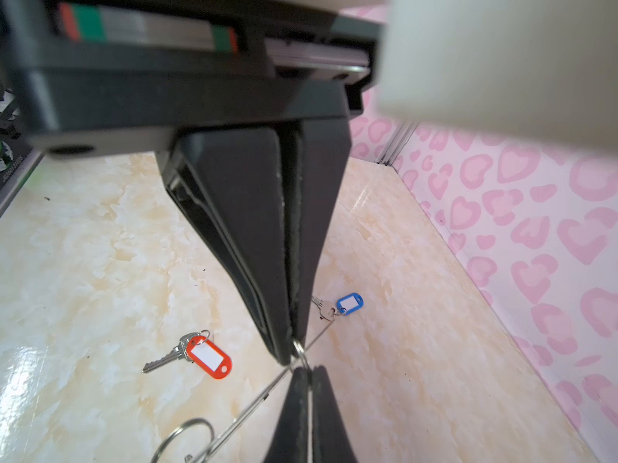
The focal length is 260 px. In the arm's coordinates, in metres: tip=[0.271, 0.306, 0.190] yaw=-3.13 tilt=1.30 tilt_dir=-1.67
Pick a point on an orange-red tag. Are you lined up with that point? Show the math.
Orange-red tag: at (202, 351)
Spot straight below the gripper: (226, 461)
Gap right in the image ≈ -0.040 m
Gap up in the image ≈ 0.078 m
Image right, in the arm's axes = (cos(yaw), sin(yaw)) = (cos(-3.13), sin(-3.13)) = (-1.000, -0.012)
Image up, in the arm's axes = (-sin(yaw), cos(yaw)) = (0.012, -1.000)
Move = gap right × image right + gap up × image up = -0.040 × (-1.000, -0.012) + 0.078 × (0.012, -1.000) = (0.041, -0.078) m
New position = tip + move = (0.271, 0.306) + (0.041, -0.078) = (0.312, 0.228) m
Length of the move = √(0.041² + (-0.078)²) = 0.088 m
Lined up (within 0.02 m)? 0.088 ≥ 0.02, so no
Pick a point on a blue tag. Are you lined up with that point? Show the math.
Blue tag: at (349, 303)
Spot straight below the gripper: (226, 461)
Gap right in the image ≈ 0.135 m
Gap up in the image ≈ 0.165 m
Image right, in the arm's axes = (cos(yaw), sin(yaw)) = (cos(-3.13), sin(-3.13)) = (-1.000, -0.012)
Image up, in the arm's axes = (-sin(yaw), cos(yaw)) = (0.012, -1.000)
Move = gap right × image right + gap up × image up = 0.135 × (-1.000, -0.012) + 0.165 × (0.012, -1.000) = (-0.133, -0.167) m
New position = tip + move = (0.271, 0.306) + (-0.133, -0.167) = (0.138, 0.139) m
Length of the move = √((-0.133)² + (-0.167)²) = 0.213 m
Lined up (within 0.02 m)? 0.213 ≥ 0.02, so no
